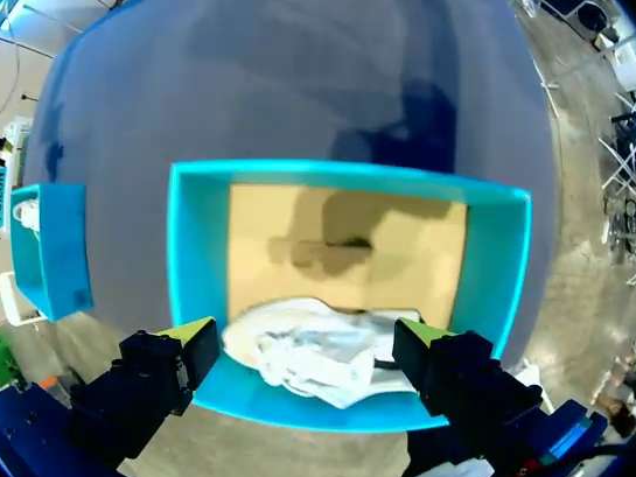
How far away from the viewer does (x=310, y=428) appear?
0.755 ft

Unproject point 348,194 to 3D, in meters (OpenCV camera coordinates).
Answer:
(0.042, -0.061, 0.334)

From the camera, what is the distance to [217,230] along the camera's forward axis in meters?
0.313

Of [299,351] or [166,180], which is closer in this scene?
[299,351]

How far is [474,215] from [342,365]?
0.888 ft

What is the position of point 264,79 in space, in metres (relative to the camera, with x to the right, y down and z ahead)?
(-0.083, -0.250, 0.325)

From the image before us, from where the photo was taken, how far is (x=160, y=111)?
13.44 inches

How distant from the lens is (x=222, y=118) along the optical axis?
337 millimetres

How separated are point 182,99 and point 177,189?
252 millimetres

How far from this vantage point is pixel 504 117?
0.301 meters

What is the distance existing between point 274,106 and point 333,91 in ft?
0.299

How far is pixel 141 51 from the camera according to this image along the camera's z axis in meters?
0.327

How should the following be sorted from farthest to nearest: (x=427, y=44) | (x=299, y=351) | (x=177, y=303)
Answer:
(x=427, y=44), (x=299, y=351), (x=177, y=303)

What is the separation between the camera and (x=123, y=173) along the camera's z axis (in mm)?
360

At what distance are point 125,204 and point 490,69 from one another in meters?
0.743

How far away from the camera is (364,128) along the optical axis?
0.325m

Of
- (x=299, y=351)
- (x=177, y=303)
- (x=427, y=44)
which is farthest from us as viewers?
(x=427, y=44)

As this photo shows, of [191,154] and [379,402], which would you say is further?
[191,154]

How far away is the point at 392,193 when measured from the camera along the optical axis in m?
0.320

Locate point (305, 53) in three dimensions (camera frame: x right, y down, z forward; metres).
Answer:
(-0.017, -0.298, 0.315)

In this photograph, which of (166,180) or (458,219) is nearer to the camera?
(458,219)

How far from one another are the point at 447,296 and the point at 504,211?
163 mm

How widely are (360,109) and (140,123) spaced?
1.333 ft
